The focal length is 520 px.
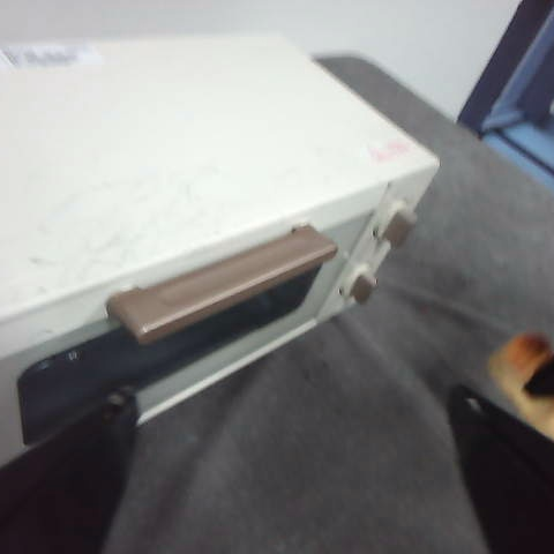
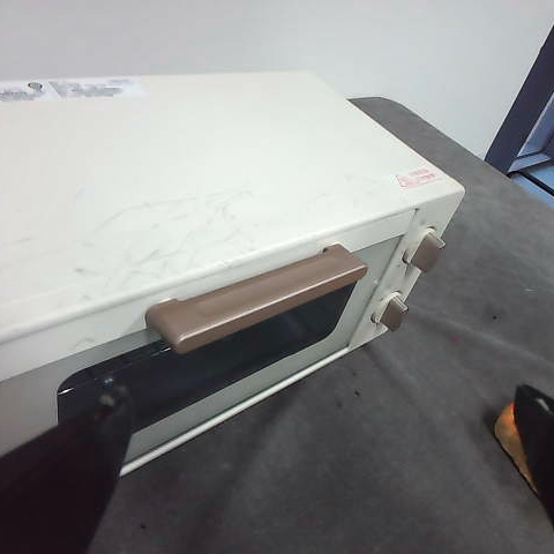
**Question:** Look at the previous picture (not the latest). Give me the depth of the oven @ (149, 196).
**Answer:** About 276 mm

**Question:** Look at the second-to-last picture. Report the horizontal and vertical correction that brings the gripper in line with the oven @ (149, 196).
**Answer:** 78 mm left, 14 mm up

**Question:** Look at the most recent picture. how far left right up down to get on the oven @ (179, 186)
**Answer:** 86 mm left, 13 mm up

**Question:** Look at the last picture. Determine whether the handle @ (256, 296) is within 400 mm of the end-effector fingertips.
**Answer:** Yes

